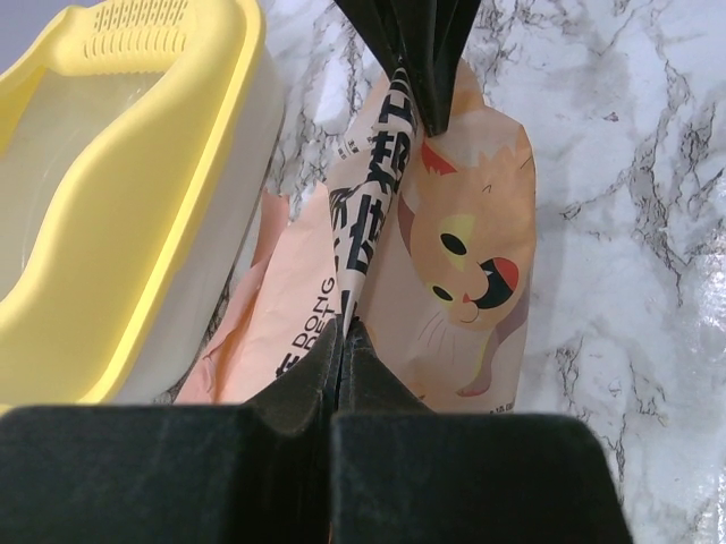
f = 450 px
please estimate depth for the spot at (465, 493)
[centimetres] The distance from the camera to the spot at (465, 493) is 3.0 cm.
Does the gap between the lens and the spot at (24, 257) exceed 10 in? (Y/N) Y
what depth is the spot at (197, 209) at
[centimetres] Relative to the camera, the spot at (197, 209) sits at a depth of 29.6 cm.
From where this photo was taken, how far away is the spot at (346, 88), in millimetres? The camera sees the spot at (346, 88) at a depth of 381 mm.
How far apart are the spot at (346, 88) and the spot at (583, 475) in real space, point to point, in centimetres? Straight-line distance, the spot at (346, 88) to the spot at (583, 475): 39.3 cm.
